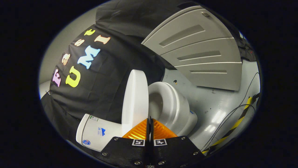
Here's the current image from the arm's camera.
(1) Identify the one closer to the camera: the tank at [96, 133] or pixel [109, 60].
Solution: The tank at [96, 133].
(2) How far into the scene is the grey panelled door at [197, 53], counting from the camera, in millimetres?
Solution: ~222 mm.
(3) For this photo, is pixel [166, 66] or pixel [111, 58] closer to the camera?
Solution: Pixel [111, 58].
